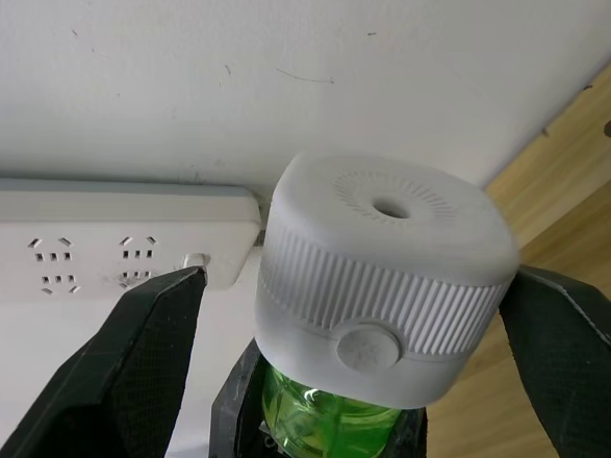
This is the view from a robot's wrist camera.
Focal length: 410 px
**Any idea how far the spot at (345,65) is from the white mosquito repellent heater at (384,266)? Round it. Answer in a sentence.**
The distance of the spot at (345,65) from the white mosquito repellent heater at (384,266) is about 16 cm.

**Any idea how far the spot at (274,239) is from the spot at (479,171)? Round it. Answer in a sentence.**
The distance of the spot at (274,239) from the spot at (479,171) is about 26 cm.

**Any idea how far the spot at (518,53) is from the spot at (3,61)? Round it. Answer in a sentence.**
The distance of the spot at (518,53) from the spot at (3,61) is about 25 cm.

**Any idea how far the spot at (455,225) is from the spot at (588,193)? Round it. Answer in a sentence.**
The distance of the spot at (455,225) from the spot at (588,193) is about 22 cm.

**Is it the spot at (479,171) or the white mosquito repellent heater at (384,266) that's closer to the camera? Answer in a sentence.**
Looking at the spot at (479,171) and the white mosquito repellent heater at (384,266), the camera sits closer to the white mosquito repellent heater at (384,266).

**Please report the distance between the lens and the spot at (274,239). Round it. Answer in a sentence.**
The spot at (274,239) has a depth from the camera of 9 cm.

